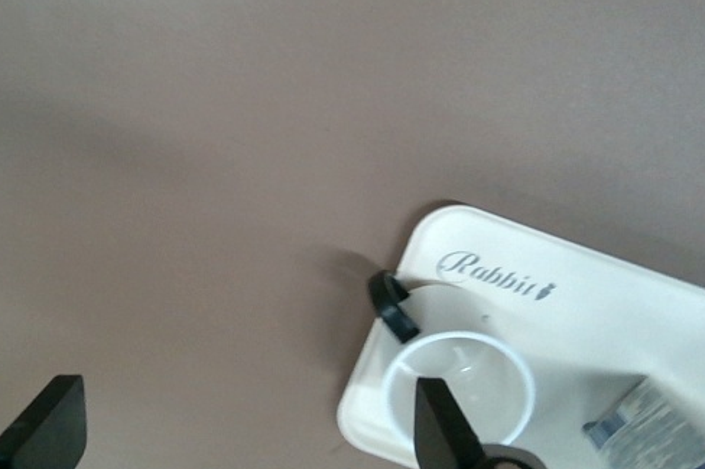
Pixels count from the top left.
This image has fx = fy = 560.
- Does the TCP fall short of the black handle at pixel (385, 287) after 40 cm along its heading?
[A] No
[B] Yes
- [A]
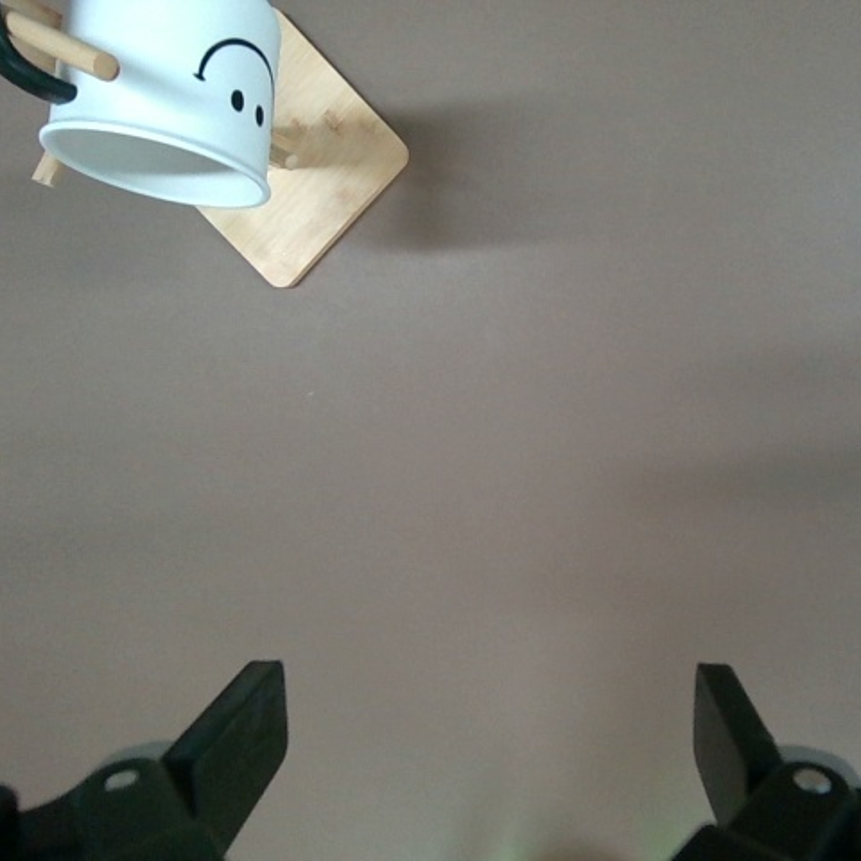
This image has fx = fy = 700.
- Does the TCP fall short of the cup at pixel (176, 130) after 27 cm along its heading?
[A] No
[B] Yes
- [A]
